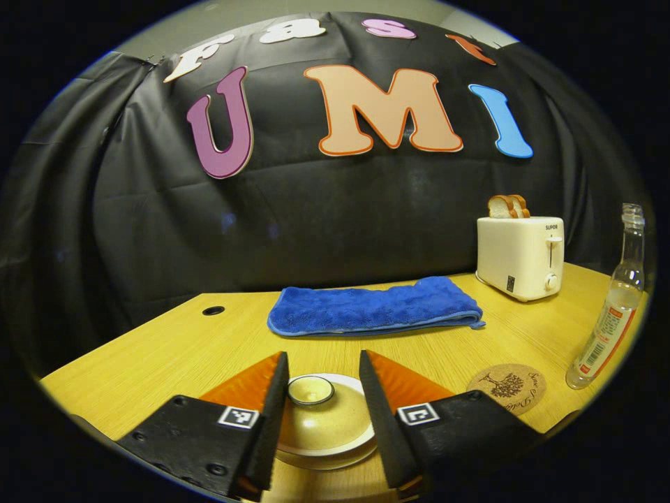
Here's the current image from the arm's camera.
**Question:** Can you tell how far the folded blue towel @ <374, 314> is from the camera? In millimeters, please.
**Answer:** 281 mm

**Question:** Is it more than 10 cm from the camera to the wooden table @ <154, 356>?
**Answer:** yes

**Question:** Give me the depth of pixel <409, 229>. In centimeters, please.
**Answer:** 48.4 cm

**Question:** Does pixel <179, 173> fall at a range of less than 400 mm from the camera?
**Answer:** no

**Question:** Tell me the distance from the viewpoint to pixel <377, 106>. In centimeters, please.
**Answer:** 40.5 cm

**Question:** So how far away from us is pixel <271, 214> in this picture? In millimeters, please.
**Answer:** 494 mm

